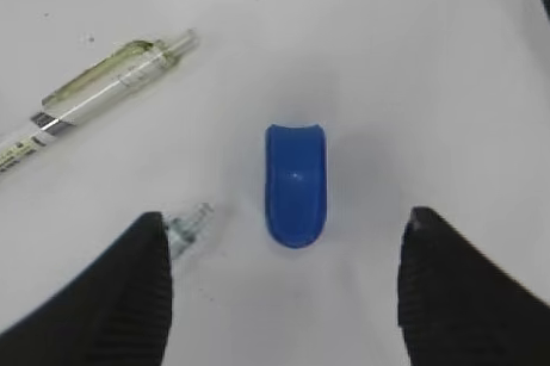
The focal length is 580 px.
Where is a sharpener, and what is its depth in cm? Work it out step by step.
Location: (297, 180)
Edges: (295, 126), (295, 248)
Size in pixels = 248 - 126 = 122 px
True size ≈ 3.9 cm
Depth = focal length * true size / size in pixels = 580 * 3.9 / 122 = 18.5 cm
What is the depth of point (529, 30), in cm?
21.8
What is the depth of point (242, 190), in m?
0.21
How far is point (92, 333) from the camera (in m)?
0.08
